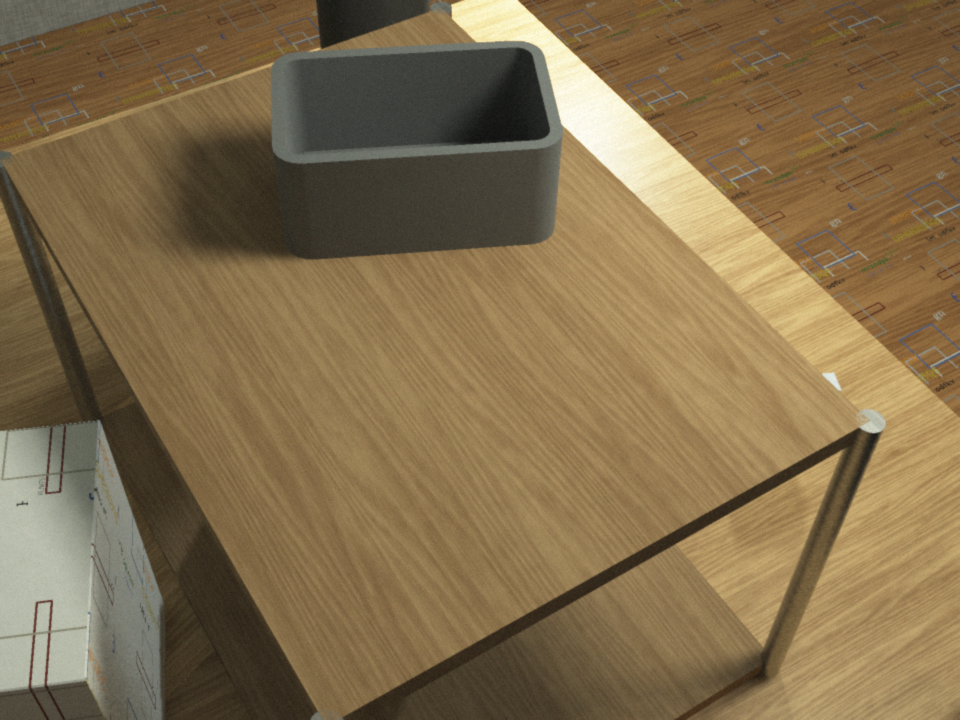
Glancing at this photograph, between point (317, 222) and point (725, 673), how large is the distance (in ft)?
1.287

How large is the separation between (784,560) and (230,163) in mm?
464

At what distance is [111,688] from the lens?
2.095 ft

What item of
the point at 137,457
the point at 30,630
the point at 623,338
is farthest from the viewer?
the point at 137,457

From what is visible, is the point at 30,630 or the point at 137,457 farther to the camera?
the point at 137,457

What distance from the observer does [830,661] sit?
2.707 ft

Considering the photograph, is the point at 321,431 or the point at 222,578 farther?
the point at 222,578

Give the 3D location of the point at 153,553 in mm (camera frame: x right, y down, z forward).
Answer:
(-227, 135, 869)

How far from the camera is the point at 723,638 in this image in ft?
2.686

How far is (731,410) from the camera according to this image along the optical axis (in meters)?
0.623

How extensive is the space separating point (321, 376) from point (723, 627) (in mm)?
351

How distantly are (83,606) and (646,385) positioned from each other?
0.298m

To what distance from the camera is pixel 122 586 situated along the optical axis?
0.697 m

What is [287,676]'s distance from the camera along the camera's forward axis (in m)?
0.796

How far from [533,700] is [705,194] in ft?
1.713

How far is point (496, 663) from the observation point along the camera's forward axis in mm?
804

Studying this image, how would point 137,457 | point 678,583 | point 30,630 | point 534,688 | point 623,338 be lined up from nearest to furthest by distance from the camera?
point 30,630
point 623,338
point 534,688
point 678,583
point 137,457

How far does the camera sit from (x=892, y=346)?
1.901 m

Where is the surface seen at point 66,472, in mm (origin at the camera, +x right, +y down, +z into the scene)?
(-218, 59, 660)

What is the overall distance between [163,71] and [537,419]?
1890 mm

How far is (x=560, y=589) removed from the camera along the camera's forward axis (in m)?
0.555

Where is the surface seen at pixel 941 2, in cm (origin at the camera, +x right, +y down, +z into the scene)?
(92.5, -71.7, 250.4)
